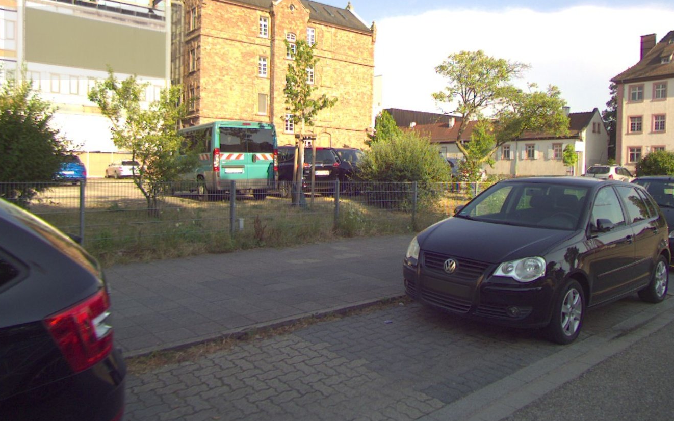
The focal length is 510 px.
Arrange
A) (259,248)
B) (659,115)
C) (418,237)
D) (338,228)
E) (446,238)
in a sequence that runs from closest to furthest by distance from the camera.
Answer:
1. (446,238)
2. (418,237)
3. (259,248)
4. (338,228)
5. (659,115)

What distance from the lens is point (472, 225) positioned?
5209mm

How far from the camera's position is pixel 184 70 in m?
50.2

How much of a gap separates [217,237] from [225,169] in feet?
17.4

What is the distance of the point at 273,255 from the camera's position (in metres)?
8.10

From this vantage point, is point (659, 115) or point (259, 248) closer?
point (259, 248)

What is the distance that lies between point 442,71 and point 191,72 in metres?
38.3

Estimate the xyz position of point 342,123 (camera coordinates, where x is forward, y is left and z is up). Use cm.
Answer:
(5838, -63, 973)

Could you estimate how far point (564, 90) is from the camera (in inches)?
680

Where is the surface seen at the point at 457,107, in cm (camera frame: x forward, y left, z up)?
(1653, -389, 324)

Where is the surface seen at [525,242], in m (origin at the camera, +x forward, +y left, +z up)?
(4.75, -1.72, -0.28)

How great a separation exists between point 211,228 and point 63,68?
124 ft

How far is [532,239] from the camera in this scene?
470 centimetres

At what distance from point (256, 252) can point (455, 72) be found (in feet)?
34.1

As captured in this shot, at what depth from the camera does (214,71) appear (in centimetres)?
4810

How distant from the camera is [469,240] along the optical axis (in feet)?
15.9

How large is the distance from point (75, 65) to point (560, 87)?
38.0 m

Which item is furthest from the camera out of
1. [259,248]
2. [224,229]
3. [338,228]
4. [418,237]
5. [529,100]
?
[529,100]

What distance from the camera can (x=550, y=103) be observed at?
1547 cm

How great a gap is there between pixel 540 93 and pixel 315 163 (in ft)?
24.1

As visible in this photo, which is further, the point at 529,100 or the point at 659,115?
the point at 659,115

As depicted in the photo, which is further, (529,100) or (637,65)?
(637,65)

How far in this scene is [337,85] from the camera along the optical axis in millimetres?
57519
